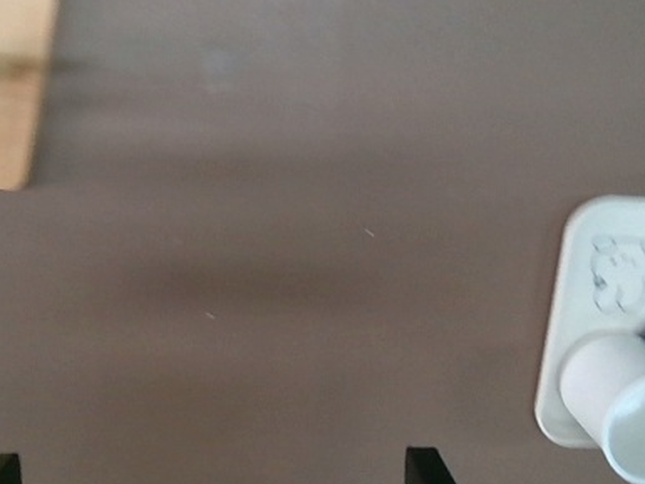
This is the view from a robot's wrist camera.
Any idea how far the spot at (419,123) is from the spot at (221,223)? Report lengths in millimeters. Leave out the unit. 172
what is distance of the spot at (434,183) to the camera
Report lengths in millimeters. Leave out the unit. 520
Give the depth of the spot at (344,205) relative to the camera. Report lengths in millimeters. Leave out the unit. 516
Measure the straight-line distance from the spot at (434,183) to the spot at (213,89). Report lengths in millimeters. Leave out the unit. 187
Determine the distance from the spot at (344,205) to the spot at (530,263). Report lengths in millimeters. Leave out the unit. 162
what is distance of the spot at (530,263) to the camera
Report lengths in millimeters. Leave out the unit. 548
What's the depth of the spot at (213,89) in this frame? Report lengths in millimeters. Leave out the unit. 481
